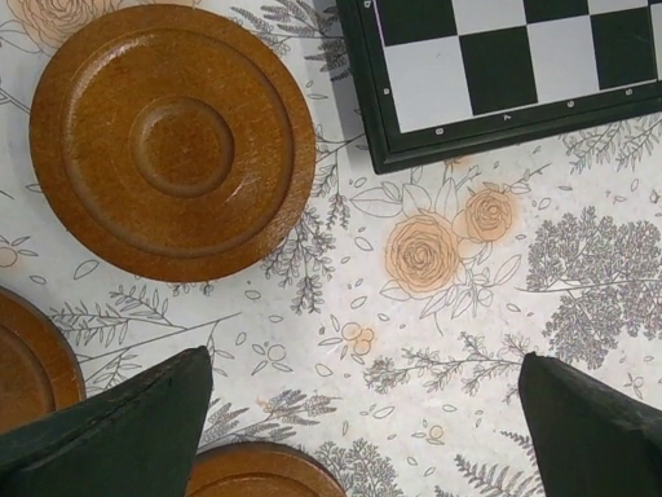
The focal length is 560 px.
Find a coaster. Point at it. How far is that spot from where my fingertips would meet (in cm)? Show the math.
Where the fingertips would meet: at (366, 370), depth ≈ 14.9 cm
Coaster: at (172, 137), depth ≈ 22.5 cm
Ahead = object depth − fingertip depth = 22.5 − 14.9 = 7.6 cm
Right of the fingertips ≈ -8.0 cm
Down from the fingertips ≈ -8.5 cm
Distance = √(ahead² + right² + down²) = √(7.6² + (-8.0)² + (-8.5)²) = 13.9 cm
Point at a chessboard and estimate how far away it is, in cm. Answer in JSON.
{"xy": [495, 64], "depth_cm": 25.1}
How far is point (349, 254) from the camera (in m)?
0.263
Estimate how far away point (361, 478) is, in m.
0.280
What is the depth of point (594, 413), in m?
0.105
